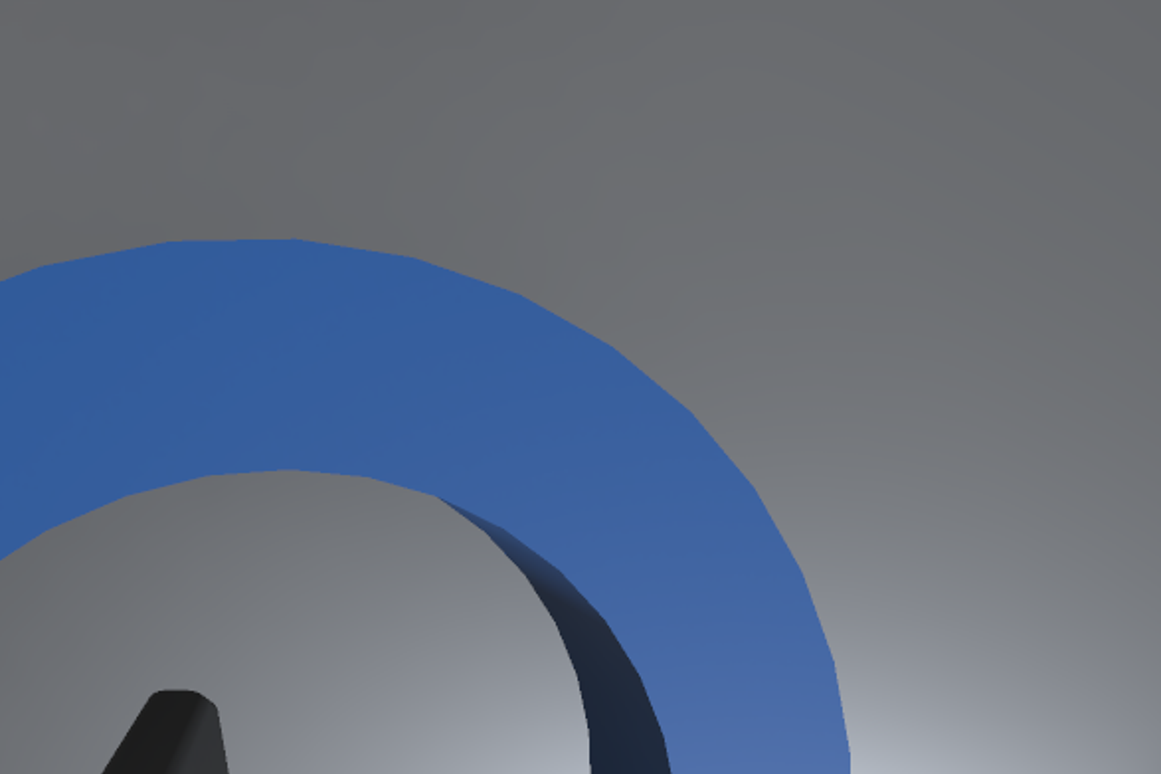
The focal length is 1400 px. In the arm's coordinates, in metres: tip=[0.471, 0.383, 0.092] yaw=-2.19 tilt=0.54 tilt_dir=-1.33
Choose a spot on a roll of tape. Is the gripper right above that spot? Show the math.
Roll of tape: pixel (337, 392)
Where the gripper would land: (557, 651)
Gap right in the image: about -0.027 m
Gap up in the image: about 0.030 m
Image right, in the arm's axes = (cos(yaw), sin(yaw)) = (cos(-2.19), sin(-2.19)) = (-0.580, -0.814)
Image up, in the arm's axes = (-sin(yaw), cos(yaw)) = (0.814, -0.580)
Move = gap right * image right + gap up * image up = -0.027 * (-0.580, -0.814) + 0.030 * (0.814, -0.580) = (0.040, 0.005) m
Target = tip + move = (0.471, 0.383) + (0.040, 0.005) = (0.511, 0.388) m
Distance to move = sqrt(0.040^2 + 0.005^2) = 0.040 m
Lined up (within 0.02 m)? 0.040 >= 0.02, so no
